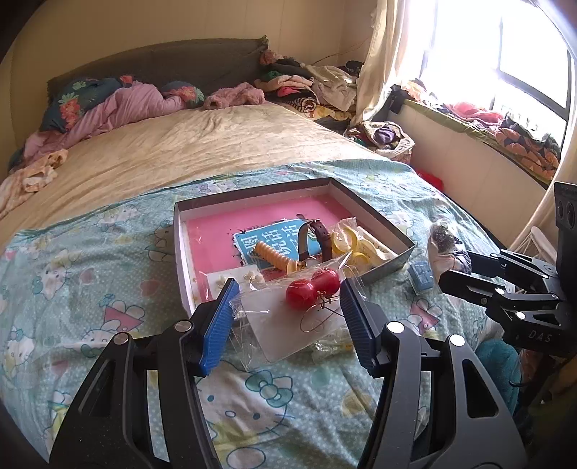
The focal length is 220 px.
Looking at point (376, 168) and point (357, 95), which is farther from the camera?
point (357, 95)

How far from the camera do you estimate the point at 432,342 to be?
0.224ft

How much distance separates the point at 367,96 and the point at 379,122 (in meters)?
0.236

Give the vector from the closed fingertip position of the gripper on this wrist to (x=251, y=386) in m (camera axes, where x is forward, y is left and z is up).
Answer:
(0.037, 0.033, -0.110)

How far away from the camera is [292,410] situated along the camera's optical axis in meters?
0.155

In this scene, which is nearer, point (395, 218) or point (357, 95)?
point (395, 218)

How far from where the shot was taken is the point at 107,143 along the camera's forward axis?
71.6 cm

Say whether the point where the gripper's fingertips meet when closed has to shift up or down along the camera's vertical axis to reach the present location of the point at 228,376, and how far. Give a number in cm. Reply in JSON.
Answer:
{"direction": "down", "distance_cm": 10.3}

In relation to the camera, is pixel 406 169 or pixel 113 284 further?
pixel 406 169

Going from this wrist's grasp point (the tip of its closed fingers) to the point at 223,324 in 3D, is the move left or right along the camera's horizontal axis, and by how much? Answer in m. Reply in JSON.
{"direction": "left", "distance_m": 0.028}

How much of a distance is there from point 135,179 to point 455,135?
6.372ft

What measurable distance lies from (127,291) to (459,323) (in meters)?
0.452

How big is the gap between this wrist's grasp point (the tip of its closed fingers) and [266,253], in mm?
154

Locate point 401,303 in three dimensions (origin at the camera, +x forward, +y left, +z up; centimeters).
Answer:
(26.2, -15.4, -9.9)

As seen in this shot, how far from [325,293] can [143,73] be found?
2.086 meters

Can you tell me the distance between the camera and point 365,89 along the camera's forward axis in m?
1.491

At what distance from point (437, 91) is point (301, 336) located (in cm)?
245.6

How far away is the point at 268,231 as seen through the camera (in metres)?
0.336

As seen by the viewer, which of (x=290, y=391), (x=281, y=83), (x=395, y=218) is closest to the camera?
(x=290, y=391)

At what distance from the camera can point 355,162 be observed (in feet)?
1.904

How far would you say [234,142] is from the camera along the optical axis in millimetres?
682

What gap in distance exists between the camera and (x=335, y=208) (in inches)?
16.14

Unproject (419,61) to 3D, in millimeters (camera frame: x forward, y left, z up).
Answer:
(1564, -1436, 1842)

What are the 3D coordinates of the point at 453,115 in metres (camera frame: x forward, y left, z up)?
(1.241, -1.342, 0.926)

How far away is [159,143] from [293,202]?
1.975 ft

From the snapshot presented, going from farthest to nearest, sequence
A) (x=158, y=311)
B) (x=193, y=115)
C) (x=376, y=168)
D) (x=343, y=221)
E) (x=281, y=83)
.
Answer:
(x=281, y=83), (x=193, y=115), (x=376, y=168), (x=343, y=221), (x=158, y=311)

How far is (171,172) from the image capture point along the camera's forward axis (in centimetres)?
48.2
